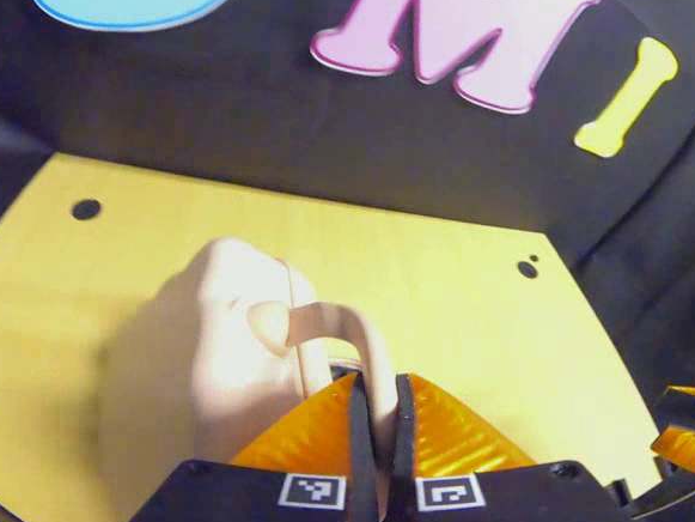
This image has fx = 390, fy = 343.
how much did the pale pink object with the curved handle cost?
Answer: i can't tell its price from a photo.
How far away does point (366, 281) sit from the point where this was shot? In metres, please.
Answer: 0.629 metres.
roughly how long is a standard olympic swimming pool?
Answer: 50 metres
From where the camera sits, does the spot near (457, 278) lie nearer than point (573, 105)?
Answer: No.
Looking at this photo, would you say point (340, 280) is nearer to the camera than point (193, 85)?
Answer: No.
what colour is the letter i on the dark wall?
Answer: the letter i is yellow.
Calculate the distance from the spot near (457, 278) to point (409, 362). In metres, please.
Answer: 0.220 metres.
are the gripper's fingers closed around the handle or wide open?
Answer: they look closed around the handle.
